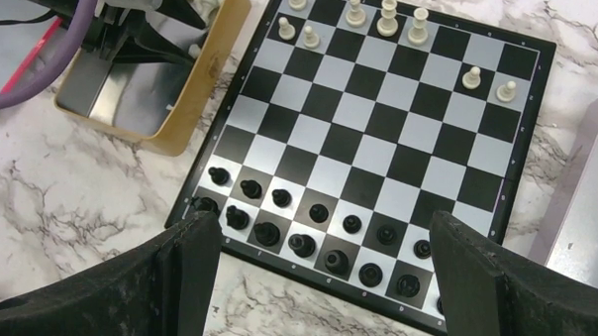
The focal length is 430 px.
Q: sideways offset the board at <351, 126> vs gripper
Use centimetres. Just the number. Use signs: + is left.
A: -1.8
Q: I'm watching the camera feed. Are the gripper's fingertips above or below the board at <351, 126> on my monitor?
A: below
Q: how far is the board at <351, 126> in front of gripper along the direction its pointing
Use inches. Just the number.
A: 7.9
